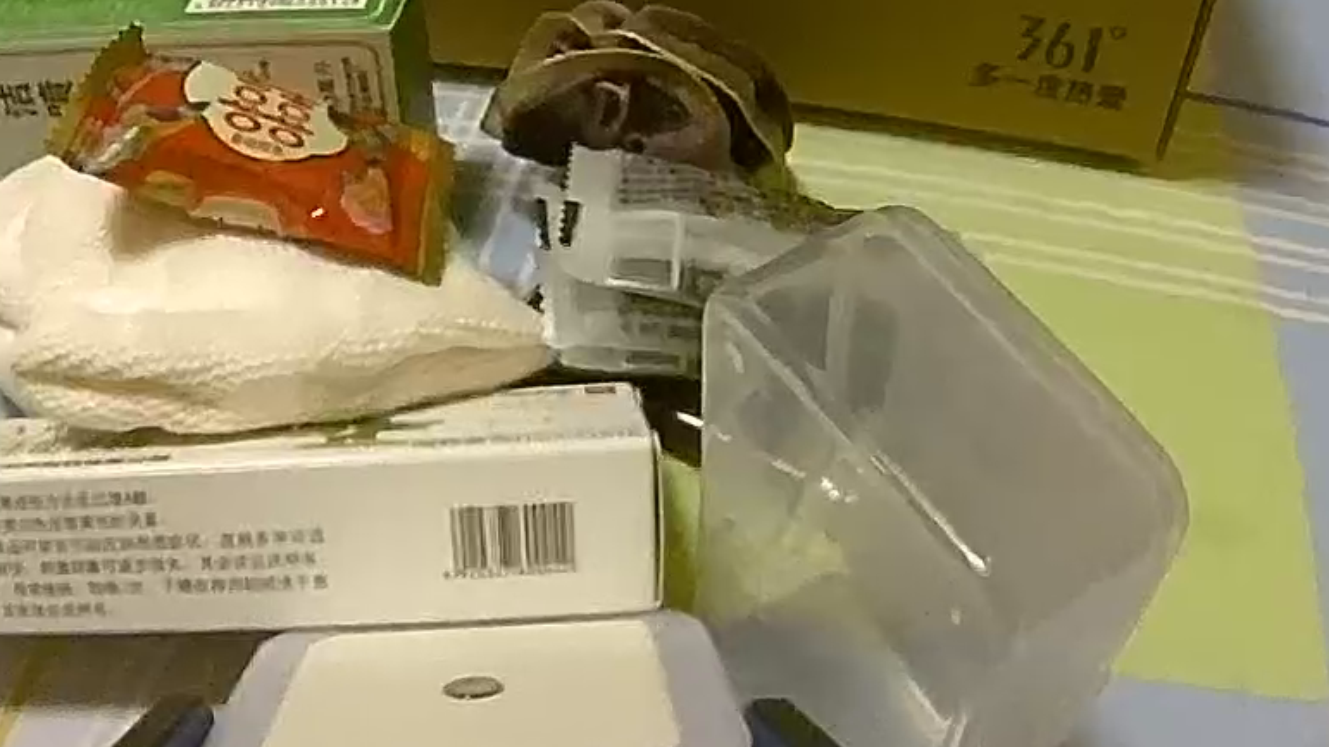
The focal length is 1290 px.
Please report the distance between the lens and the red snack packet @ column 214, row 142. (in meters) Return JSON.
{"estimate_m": 0.206}
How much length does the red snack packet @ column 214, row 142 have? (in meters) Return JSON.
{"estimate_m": 0.068}
